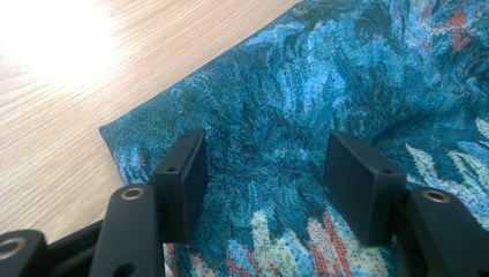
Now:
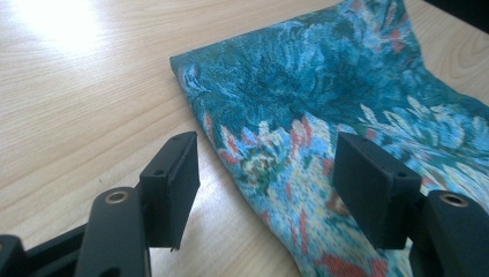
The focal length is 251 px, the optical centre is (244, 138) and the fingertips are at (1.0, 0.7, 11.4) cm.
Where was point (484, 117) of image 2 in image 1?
out of view
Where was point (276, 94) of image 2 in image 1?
[274, 158]
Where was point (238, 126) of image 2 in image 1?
[219, 244]
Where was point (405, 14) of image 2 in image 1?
out of view
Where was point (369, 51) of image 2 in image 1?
[416, 54]
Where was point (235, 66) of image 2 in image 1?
[205, 134]
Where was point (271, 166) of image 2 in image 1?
out of view
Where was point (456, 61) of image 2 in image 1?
out of view
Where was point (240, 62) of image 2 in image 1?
[211, 125]
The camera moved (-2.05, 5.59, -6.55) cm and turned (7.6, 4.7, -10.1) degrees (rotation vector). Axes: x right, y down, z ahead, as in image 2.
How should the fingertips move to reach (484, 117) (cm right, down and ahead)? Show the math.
In image 1: out of view, so can't triangulate
Depth: about 16.4 cm
Right of the camera: about 15.9 cm
Down from the camera: about -1.4 cm
From the fingertips = (right, down, depth) - fingertips = (15.9, -1.4, 16.4) - (1.0, 0.7, 11.4) = (14.9, -2.1, 5.0) cm
Is that point where the fingertips would close? no
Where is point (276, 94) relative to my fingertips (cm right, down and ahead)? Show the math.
In image 1: (274, 158)
Lens distortion: small
Corrected for the turn = (274, 158) rotated by (-7.6, -4.7, 10.1) degrees = (247, 195)
Parallax in y = 195 - 94 = 101 px
Pixels from centre = 195 - 138 = 57 px
Depth = (focal length * move down - pixels from centre * move ahead) / parallax = (251 * 5.59 - 57 * (-6.55)) / 101 = (1403.09 - (-373.35)) / 101 = 1776.44 / 101 = 17.6 cm
Right of the camera = (x - centre x) * depth / focal length = (276 - 244) * 17.6 / 251 = 2.2 cm
Down from the camera = (y - centre y) * depth / focal length = (94 - 138) * 17.6 / 251 = -3.1 cm
From the fingertips = (right, down, depth) - fingertips = (2.2, -3.1, 17.6) - (1.0, 0.7, 11.4) = (1.2, -3.8, 6.2) cm
Is that point where the fingertips would close? no
